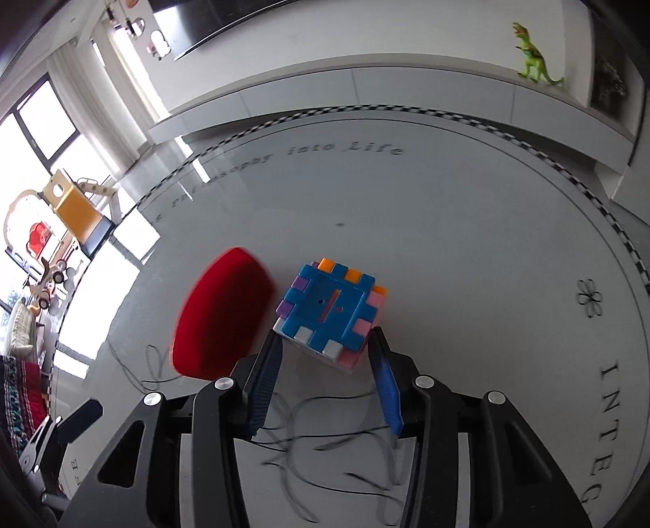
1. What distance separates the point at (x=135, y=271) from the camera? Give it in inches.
~9.1 in.
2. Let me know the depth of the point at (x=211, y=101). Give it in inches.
~44.5 in.
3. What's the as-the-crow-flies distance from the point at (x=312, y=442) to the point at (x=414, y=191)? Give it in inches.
~7.5 in.
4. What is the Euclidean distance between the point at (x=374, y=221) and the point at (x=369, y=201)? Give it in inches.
~0.9 in.
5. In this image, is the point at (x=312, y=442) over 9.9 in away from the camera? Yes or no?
No.
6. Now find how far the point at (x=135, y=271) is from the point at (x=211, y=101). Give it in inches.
~57.1 in.
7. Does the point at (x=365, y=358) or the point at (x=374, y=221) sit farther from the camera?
The point at (x=374, y=221).
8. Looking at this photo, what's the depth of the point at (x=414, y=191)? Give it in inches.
~7.4 in.
